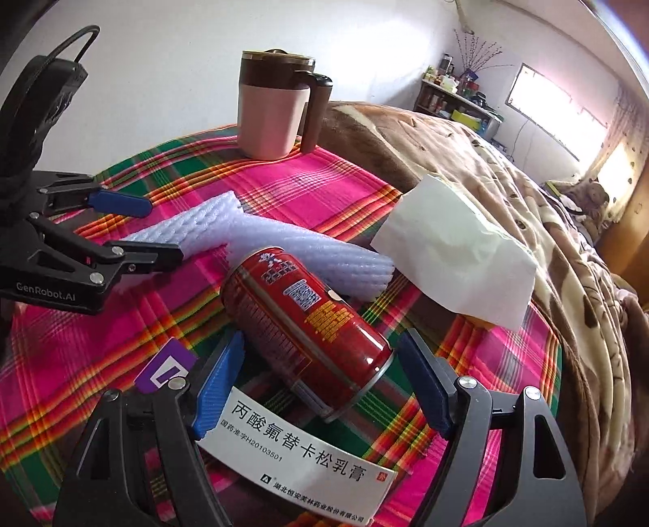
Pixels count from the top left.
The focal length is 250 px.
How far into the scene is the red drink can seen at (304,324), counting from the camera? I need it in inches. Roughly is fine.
4 inches
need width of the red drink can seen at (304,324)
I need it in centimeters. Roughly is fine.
5 centimeters
